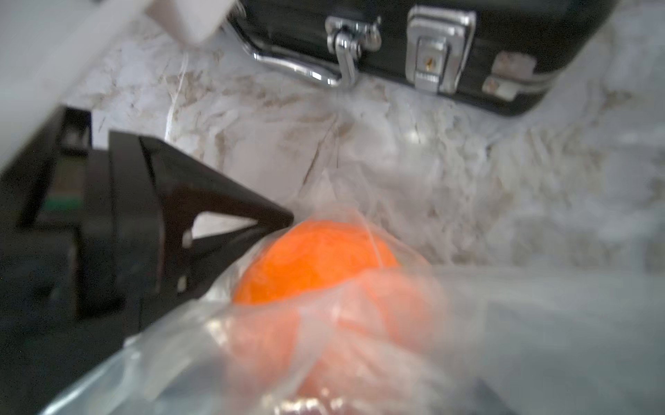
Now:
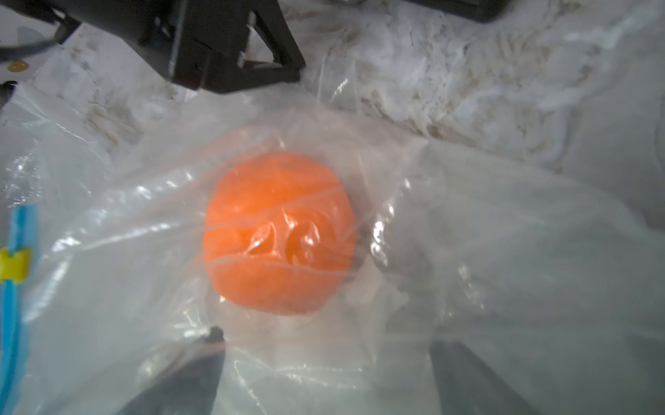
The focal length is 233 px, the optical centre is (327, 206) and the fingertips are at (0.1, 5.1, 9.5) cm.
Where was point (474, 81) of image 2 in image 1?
[506, 195]
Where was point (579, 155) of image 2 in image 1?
out of view
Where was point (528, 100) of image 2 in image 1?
[583, 226]
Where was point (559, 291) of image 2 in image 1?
out of view
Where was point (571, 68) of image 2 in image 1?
[635, 181]
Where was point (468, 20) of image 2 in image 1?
[488, 113]
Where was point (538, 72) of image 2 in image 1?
[591, 185]
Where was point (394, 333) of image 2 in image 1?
out of view
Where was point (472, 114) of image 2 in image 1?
[510, 242]
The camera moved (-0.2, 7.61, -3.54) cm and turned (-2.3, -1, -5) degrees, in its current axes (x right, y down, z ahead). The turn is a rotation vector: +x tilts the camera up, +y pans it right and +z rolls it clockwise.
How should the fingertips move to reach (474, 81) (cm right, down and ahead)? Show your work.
Match in image 1: (506, 195)
Lens distortion: small
With the camera's turn undone = (506, 195) rotated by (2.3, 1, 5) degrees = (513, 201)
Parallax in y = 201 − 81 = 120 px
Pixels from centre = 201 − 206 = -5 px
Depth = (focal length × move down − pixels from centre × move ahead) / parallax = (233 × 7.61 − (-5) × (-3.54)) / 120 = (1773.13 − 17.7) / 120 = 1755.43 / 120 = 14.6 cm
Right of the camera ≈ 9.2 cm
Down from the camera ≈ -7.3 cm
From the fingertips = (right, down, depth) − fingertips = (9.2, -7.3, 14.6) − (0.1, 5.1, 9.5) = (9.1, -12.4, 5.1) cm
Between the fingers? no
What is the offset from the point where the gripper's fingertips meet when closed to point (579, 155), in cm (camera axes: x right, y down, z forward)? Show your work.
Match in image 1: out of view, so can't triangulate
Estimated depth ≈ 13.0 cm
Right of the camera ≈ 14.1 cm
Down from the camera ≈ -2.6 cm
From the fingertips = (right, down, depth) − fingertips = (14.1, -2.6, 13.0) − (0.1, 5.1, 9.5) = (14.0, -7.7, 3.5) cm
Between the fingers? no
